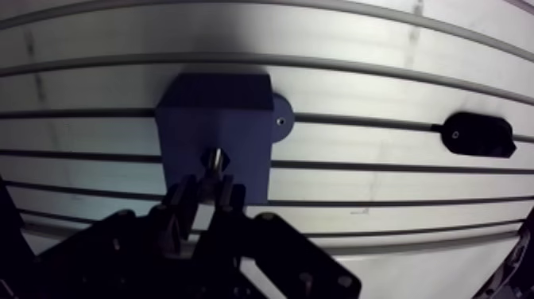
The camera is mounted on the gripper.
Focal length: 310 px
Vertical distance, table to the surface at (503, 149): 3.6 cm
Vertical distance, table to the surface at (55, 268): 18.3 cm
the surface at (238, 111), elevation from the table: 6.9 cm
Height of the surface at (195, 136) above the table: 7.2 cm
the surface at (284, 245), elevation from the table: 16.3 cm
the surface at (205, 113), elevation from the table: 7.0 cm
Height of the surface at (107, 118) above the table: 0.0 cm
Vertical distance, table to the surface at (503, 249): 1.6 cm
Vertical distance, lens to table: 23.7 cm
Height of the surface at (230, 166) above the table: 7.3 cm
